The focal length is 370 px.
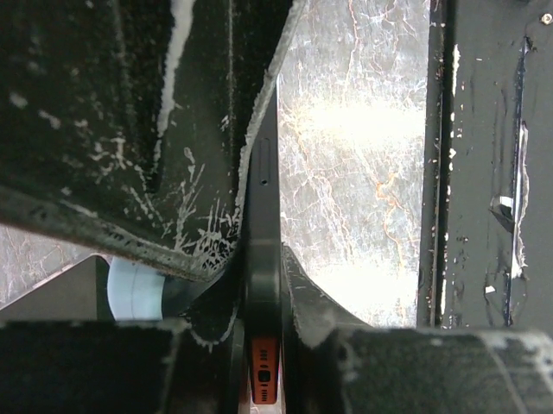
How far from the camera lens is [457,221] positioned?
335 millimetres

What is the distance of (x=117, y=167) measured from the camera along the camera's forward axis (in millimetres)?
49

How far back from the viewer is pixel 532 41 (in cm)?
32.7

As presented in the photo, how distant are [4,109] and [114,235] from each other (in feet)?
0.070

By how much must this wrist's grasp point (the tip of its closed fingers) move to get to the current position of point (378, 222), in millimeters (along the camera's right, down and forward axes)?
(94, -5, 185)

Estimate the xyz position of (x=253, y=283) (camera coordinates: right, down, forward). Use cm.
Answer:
(-0.6, 1.8, 9.0)

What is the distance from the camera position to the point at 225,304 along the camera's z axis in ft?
0.287

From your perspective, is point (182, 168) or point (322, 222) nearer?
point (182, 168)

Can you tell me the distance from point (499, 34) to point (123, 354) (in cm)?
39.7

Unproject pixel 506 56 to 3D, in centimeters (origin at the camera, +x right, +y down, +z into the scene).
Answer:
(20.3, -13.3, 32.8)

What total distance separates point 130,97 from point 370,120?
306mm

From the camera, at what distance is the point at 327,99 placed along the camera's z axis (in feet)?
1.074

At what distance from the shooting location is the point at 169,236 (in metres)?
0.065

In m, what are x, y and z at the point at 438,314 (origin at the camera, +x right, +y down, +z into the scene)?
(0.147, 0.098, 0.340)

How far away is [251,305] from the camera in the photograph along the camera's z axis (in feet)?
0.285

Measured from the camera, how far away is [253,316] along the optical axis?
8.3cm

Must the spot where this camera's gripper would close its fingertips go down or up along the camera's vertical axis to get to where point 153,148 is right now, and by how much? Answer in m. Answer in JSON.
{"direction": "up", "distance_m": 0.027}

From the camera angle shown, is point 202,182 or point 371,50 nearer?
point 202,182

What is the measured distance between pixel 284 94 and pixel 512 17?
211 mm

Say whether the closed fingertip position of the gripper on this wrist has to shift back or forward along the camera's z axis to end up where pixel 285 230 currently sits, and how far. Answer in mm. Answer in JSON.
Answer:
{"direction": "forward", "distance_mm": 184}

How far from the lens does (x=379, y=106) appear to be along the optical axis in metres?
0.329

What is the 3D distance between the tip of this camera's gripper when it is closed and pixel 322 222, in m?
0.188

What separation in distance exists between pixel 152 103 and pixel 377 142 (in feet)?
0.992

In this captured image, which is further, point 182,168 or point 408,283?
point 408,283
